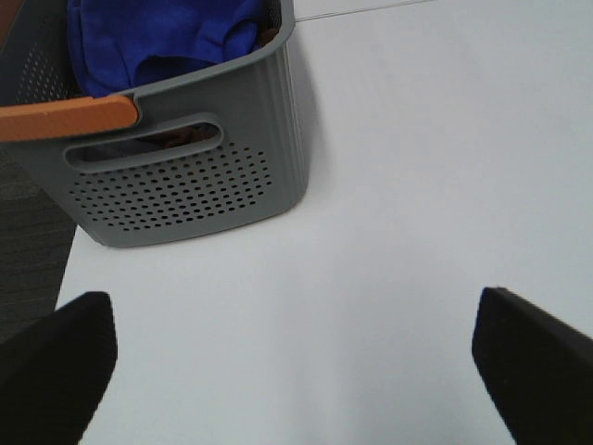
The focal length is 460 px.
Q: Could you tell me how far to the left or right the grey perforated basket located at x=185, y=184 is from the fingers? Roughly is fine.
A: Should be 91 mm left.
Q: gripper cam: up or down to line up with the orange handle located at x=65, y=119?
A: Go up.
Q: How far should I advance the hand so its fingertips are level with the orange handle located at x=65, y=119? Roughly is fine.
A: It's 213 mm.
Q: Is the orange handle located at x=65, y=119 on the gripper's right or left side?
A: I'm going with left.
Q: What's the forward offset of the grey perforated basket located at x=185, y=184 from the fingertips along the tool axis? Roughly is fine.
A: 276 mm or so.
